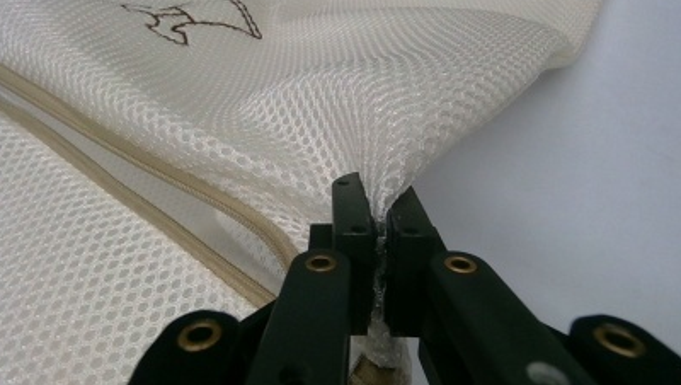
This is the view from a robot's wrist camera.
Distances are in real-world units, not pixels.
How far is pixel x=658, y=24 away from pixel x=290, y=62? 238mm
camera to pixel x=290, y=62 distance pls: 214mm
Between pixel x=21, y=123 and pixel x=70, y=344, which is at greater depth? pixel x=21, y=123
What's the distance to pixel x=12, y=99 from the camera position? 190mm
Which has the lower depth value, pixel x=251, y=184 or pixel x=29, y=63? pixel x=251, y=184
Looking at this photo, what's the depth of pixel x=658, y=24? 240mm
